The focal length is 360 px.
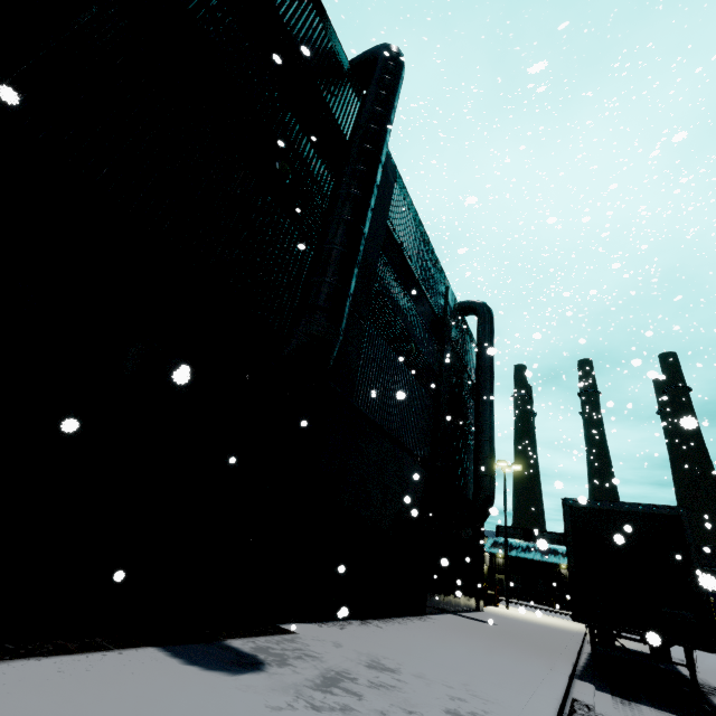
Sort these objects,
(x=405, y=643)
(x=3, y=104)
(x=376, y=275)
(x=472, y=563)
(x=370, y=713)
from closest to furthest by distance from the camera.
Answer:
1. (x=370, y=713)
2. (x=3, y=104)
3. (x=405, y=643)
4. (x=376, y=275)
5. (x=472, y=563)

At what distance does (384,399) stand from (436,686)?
24.8 ft

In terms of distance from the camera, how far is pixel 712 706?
864 cm

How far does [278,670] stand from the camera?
13.9 ft

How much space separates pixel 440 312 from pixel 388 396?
25.5 feet

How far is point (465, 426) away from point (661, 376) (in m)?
10.8

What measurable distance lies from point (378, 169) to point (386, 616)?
12013mm

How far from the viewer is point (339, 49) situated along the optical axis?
36.6ft

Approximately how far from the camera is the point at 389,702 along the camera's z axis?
13.2ft

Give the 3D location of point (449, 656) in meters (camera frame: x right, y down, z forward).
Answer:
(1.76, 5.75, 6.91)

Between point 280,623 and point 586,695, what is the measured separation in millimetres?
6137

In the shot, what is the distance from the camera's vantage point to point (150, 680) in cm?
333

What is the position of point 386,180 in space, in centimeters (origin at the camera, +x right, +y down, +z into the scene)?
(106, -657, 1327)

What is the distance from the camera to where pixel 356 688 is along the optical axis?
166 inches

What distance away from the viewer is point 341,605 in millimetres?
8695

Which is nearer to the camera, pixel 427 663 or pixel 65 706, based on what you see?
pixel 65 706

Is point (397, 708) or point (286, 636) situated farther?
point (286, 636)

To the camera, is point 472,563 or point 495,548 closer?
point 472,563

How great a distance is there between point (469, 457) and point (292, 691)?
18088 mm

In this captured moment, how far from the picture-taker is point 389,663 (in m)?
5.55

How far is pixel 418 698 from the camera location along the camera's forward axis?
4.32 metres

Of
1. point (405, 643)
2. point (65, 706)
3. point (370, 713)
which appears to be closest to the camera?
point (65, 706)

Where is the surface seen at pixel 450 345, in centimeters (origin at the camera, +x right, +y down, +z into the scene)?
(475, -66, 1844)
